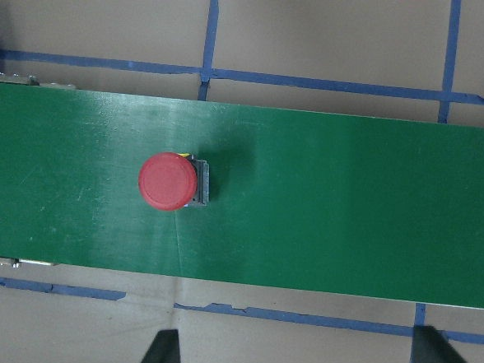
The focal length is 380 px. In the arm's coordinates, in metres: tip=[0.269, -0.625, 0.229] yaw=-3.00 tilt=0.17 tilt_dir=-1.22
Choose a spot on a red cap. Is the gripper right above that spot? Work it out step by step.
Red cap: pixel (167, 176)
Spot straight below the gripper: (287, 276)
Offset right in the picture: about -0.081 m
Offset up in the picture: about 0.079 m
Picture right, in the arm's axes = (cos(yaw), sin(yaw)) = (cos(-3.00), sin(-3.00)) = (-0.990, -0.141)
Picture up, in the arm's axes = (-sin(yaw), cos(yaw)) = (0.141, -0.990)
Move = offset right * picture right + offset up * picture up = -0.081 * (-0.990, -0.141) + 0.079 * (0.141, -0.990) = (0.091, -0.067) m
Goal = tip + move = (0.269, -0.625) + (0.091, -0.067) = (0.360, -0.692) m
Distance to move = sqrt(0.091^2 + (-0.067)^2) = 0.113 m
Lined up (within 0.02 m)? 0.113 >= 0.02, so no
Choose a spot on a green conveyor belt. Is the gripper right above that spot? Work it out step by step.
Green conveyor belt: pixel (405, 210)
Spot straight below the gripper: (287, 276)
Offset right in the picture: about 0.100 m
Offset up in the picture: about 0.053 m
Picture right, in the arm's axes = (cos(yaw), sin(yaw)) = (cos(-3.00), sin(-3.00)) = (-0.990, -0.141)
Picture up, in the arm's axes = (-sin(yaw), cos(yaw)) = (0.141, -0.990)
Move = offset right * picture right + offset up * picture up = 0.100 * (-0.990, -0.141) + 0.053 * (0.141, -0.990) = (-0.092, -0.067) m
Goal = tip + move = (0.269, -0.625) + (-0.092, -0.067) = (0.177, -0.692) m
Distance to move = sqrt((-0.092)^2 + (-0.067)^2) = 0.114 m
Lined up (within 0.02 m)? 0.114 >= 0.02, so no
